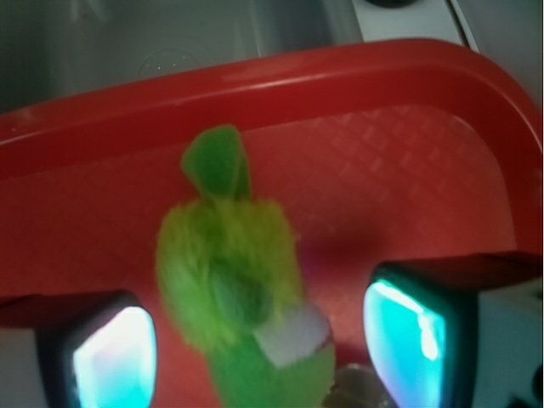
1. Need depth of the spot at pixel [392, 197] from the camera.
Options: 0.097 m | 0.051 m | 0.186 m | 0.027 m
0.097 m
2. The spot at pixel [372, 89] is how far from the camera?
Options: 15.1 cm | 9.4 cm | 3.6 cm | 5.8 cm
9.4 cm
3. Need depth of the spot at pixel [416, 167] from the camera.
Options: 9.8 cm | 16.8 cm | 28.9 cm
9.8 cm
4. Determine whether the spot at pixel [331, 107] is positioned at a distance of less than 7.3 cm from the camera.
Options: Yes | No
No
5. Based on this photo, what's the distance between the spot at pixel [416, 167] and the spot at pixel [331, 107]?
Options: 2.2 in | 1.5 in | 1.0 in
1.5 in
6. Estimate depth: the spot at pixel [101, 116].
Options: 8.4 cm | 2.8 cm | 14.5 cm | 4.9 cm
8.4 cm
